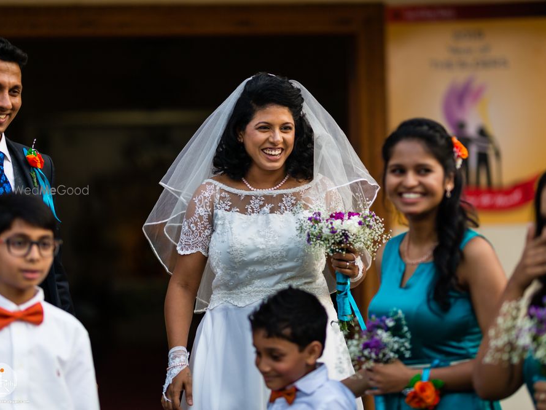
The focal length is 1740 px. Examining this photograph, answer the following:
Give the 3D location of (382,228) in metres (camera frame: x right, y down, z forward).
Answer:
(0.47, 0.10, 7.55)

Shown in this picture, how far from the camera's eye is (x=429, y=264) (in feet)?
20.6

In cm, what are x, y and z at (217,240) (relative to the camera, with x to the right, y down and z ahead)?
(-25, 16, 794)

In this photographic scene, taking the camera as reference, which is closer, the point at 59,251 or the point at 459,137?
the point at 59,251

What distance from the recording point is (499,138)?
12869 mm

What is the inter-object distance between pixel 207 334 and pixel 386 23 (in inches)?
211

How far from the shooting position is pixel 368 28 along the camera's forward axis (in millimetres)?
12899

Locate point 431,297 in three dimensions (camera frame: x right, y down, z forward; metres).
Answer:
(0.55, 0.32, 6.06)

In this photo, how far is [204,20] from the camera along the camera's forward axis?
1283 centimetres

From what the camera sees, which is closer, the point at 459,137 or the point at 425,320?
the point at 425,320

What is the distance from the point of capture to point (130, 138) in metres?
25.4

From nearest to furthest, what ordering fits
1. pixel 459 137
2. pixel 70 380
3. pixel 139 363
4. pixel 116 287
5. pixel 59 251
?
pixel 70 380 < pixel 59 251 < pixel 459 137 < pixel 139 363 < pixel 116 287

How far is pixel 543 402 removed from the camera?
17.4 ft

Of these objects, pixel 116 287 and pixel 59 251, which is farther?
pixel 116 287

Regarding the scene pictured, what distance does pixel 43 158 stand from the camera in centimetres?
834

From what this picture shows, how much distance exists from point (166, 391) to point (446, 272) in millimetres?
2072

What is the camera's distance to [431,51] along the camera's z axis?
42.2 ft

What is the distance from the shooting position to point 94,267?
24951 millimetres

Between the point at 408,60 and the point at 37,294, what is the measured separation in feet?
22.9

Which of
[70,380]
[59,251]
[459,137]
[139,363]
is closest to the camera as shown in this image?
[70,380]

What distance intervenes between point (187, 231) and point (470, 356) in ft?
7.60

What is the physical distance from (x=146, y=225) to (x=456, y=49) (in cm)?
484

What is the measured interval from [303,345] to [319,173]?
6.66 feet
